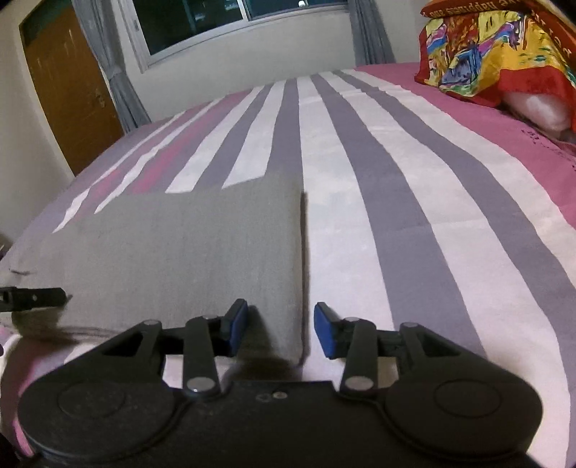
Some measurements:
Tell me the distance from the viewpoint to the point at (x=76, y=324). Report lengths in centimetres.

16.7 cm

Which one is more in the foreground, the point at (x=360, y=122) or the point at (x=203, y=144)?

the point at (x=360, y=122)

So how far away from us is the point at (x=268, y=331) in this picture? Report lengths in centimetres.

15.1 cm

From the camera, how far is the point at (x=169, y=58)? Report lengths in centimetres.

149.2 cm

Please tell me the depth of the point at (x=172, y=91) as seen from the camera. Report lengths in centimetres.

166.1 cm

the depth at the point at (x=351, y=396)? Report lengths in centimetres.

5.3 cm

